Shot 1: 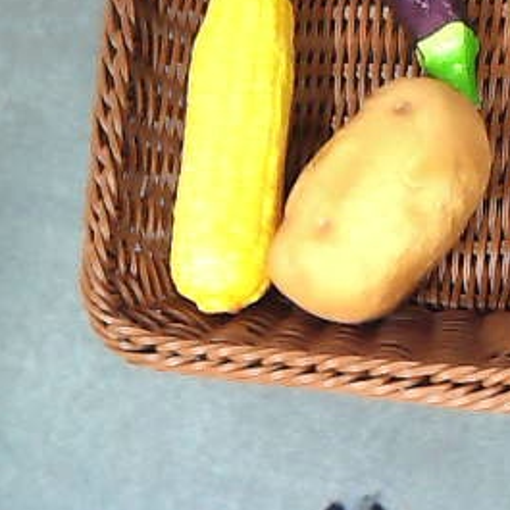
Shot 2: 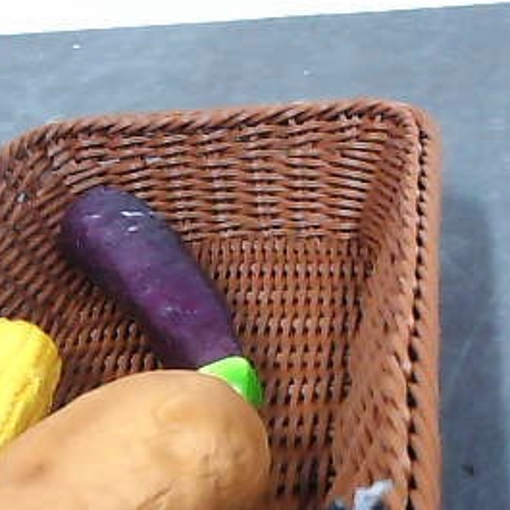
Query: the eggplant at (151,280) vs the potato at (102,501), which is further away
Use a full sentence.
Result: Given the eggplant at (151,280) and the potato at (102,501), the farther one from the lens is the eggplant.
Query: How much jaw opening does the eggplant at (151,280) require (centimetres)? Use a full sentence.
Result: Side to side, the width of the eggplant at (151,280) is about 2.8 cm.
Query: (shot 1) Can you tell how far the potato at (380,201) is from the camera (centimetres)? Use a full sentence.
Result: Measured from the camera, the potato at (380,201) is 28.4 cm away.
